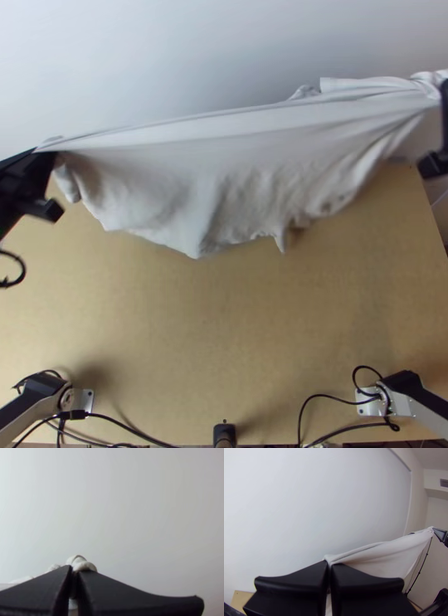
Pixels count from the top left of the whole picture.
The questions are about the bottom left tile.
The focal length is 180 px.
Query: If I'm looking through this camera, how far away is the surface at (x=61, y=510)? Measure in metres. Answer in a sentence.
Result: The z-distance from the camera to the surface at (x=61, y=510) is 0.551 metres.
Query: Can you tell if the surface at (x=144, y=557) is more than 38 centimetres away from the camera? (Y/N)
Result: Y
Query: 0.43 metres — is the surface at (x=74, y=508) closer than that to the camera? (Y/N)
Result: N
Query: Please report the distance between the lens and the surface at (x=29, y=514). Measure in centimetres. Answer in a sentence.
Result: The surface at (x=29, y=514) is at a depth of 55.9 centimetres.
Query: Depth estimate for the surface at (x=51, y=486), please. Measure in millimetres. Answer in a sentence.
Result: From the viewpoint of this photo, the surface at (x=51, y=486) is 554 millimetres away.
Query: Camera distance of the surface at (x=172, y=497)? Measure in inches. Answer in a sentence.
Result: In this image, the depth of the surface at (x=172, y=497) is roughly 20.9 inches.
